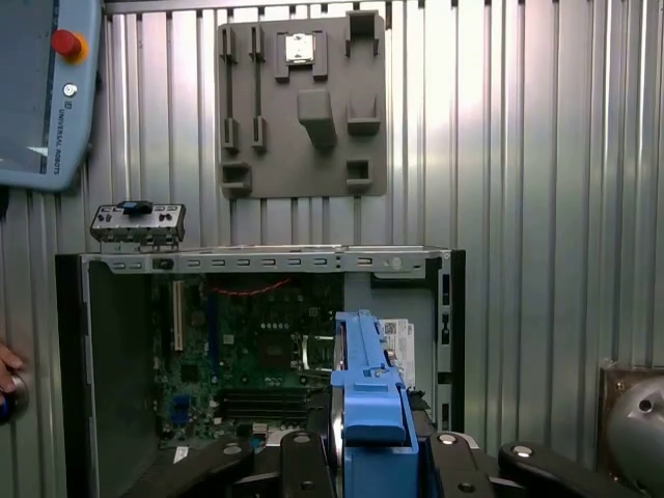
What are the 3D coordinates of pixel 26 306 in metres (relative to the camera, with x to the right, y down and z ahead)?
(-0.413, 0.071, 0.548)

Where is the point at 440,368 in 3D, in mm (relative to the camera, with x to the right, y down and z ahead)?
(92, 98, 349)

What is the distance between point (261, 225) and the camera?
52.3cm

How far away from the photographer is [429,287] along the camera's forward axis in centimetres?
35.4

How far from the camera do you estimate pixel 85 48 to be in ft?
1.602

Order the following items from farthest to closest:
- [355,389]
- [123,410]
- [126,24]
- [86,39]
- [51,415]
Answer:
[51,415] > [126,24] > [86,39] > [123,410] > [355,389]

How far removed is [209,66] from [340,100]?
175 millimetres

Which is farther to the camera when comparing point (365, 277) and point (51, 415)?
point (51, 415)

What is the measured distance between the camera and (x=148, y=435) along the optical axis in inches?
19.86

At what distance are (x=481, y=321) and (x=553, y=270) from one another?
10.7cm

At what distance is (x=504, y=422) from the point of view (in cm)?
51.3

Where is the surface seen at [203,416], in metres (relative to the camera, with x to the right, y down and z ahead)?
(-0.163, 0.206, 0.519)

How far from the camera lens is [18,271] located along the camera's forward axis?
54.6 cm

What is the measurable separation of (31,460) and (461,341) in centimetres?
60.2

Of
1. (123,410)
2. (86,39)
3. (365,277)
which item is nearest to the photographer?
(365,277)

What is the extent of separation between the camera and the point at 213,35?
515 mm

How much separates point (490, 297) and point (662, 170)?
10.00 inches

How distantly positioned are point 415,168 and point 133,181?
0.362 metres

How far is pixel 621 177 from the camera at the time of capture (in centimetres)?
49.1

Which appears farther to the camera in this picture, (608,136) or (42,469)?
(42,469)

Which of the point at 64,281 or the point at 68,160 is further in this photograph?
the point at 68,160

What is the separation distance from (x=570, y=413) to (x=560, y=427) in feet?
0.071

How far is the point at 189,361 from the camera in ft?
1.700
